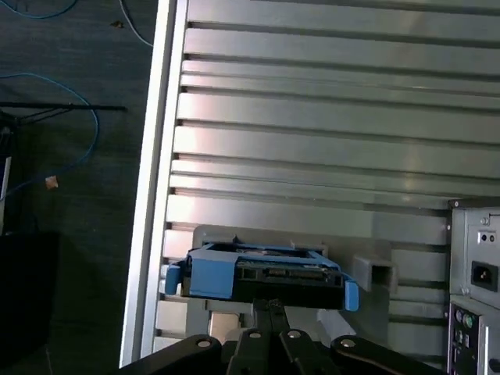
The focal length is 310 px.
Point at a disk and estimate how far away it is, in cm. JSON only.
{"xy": [262, 269], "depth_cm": 19.1}
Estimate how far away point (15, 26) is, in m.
1.25
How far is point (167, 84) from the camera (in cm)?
36.6
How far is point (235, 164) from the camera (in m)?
0.35
